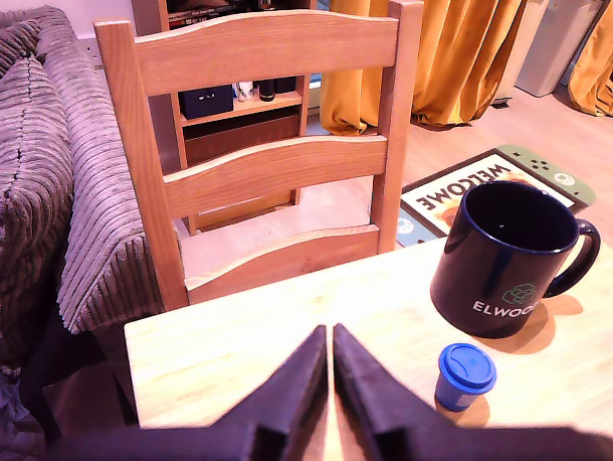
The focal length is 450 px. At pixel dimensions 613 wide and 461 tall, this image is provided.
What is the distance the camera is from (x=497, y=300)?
334mm

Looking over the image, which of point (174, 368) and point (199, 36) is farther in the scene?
point (199, 36)

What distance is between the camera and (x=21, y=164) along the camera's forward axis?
0.591 meters

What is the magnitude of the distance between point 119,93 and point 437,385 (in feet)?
1.094

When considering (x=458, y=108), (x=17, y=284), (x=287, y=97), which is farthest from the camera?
(x=458, y=108)

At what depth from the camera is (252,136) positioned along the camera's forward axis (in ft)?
4.476

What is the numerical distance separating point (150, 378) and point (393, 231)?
41.7 centimetres

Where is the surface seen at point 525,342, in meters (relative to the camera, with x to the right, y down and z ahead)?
(0.165, 0.085, 0.342)

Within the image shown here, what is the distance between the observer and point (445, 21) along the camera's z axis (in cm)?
170.8

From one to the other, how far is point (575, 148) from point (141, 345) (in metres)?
1.851

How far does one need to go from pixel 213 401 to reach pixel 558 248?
0.863ft

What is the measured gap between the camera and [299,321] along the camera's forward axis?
0.352 meters

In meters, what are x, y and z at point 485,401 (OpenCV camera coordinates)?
(0.122, 0.116, 0.308)

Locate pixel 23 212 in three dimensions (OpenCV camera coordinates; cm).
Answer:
(-32.7, -2.0, 53.1)

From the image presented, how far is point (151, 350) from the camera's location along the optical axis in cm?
33.5

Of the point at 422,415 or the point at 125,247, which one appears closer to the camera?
the point at 422,415

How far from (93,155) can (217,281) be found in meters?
0.279

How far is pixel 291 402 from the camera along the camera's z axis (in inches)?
3.32

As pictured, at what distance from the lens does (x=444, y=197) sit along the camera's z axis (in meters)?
1.520

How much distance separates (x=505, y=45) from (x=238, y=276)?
1716 mm

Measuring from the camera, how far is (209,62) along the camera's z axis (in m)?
0.413

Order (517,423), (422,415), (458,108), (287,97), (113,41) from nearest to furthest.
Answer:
(422,415) < (517,423) < (113,41) < (287,97) < (458,108)

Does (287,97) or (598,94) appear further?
(598,94)
